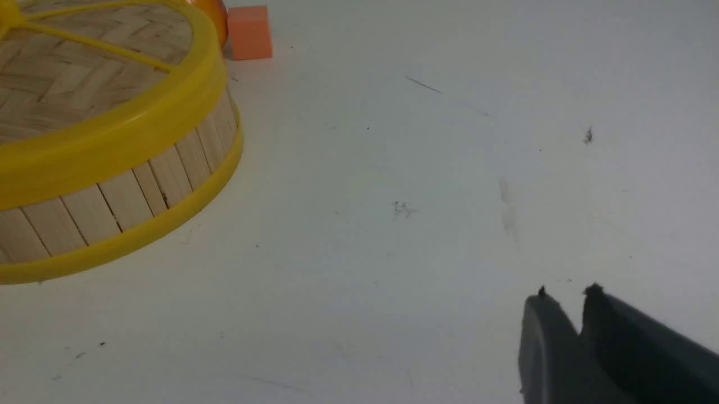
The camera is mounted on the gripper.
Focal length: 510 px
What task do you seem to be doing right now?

The task isn't clear, but the gripper is over a tabletop with nothing visibly held in it.

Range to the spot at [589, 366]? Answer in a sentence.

The spot at [589, 366] sits about 83 mm away.

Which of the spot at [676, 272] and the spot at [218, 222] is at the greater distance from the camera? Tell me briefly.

Looks like the spot at [218, 222].

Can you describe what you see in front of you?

A scuffed white surface with a round yellow-rimmed woven container at the upper left, an orange block and part of a rounded orange object behind it, and dark gripper tips at the lower right.

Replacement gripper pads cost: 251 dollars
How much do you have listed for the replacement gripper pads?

251 dollars

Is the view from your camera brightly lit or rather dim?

Rather dim, with soft lighting

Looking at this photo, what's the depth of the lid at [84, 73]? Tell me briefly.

294 mm.

